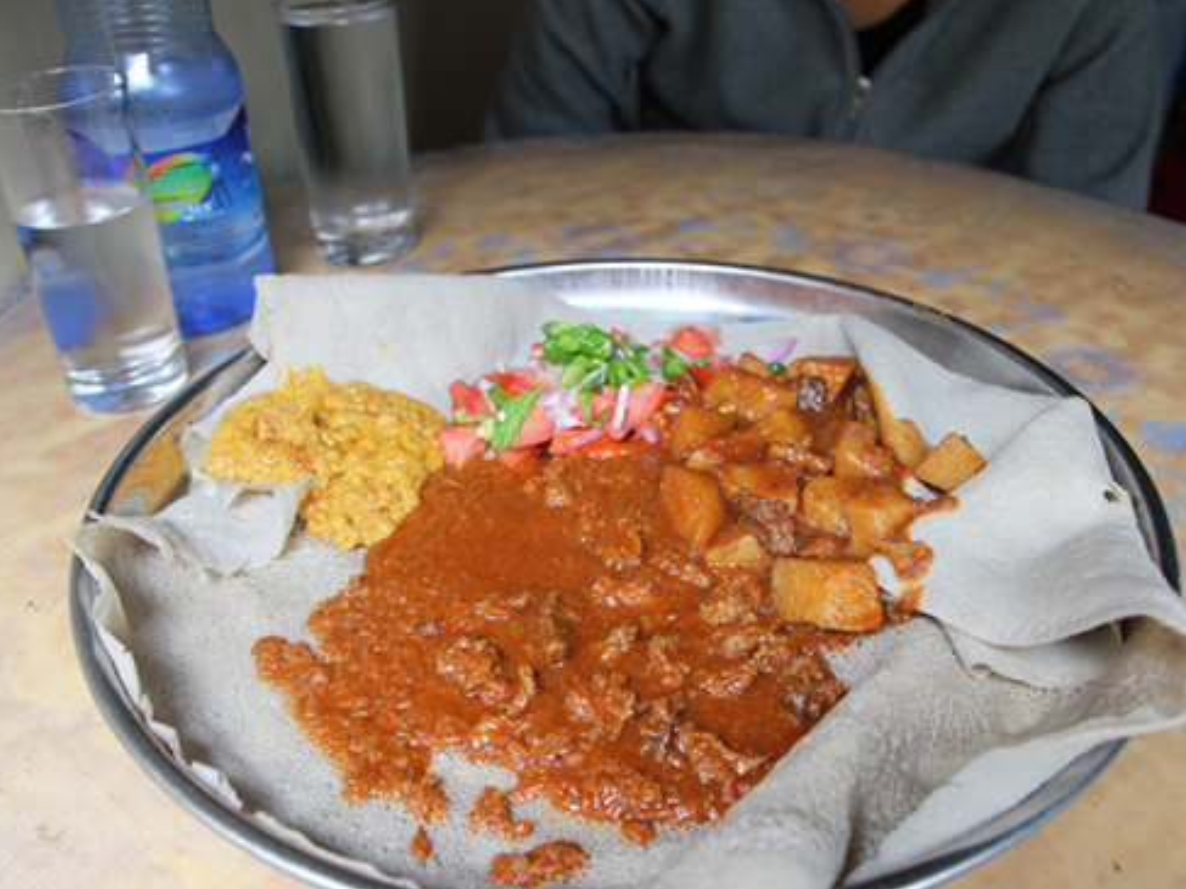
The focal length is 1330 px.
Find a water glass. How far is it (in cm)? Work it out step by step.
Location: (86, 232)
Edges: (40, 71), (140, 407)
Span in the image = sqrt((140 - 40)**2 + (407 - 71)**2) = 351 px
True span ~ 12.5 cm
Depth = focal length * true span / span in the image = 1330 * 12.5 / 351 = 47.4 cm
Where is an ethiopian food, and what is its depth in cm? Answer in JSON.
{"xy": [639, 607], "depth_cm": 43.5}
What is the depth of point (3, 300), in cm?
58.2
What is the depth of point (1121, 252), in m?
0.619
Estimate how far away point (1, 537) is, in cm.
44.6
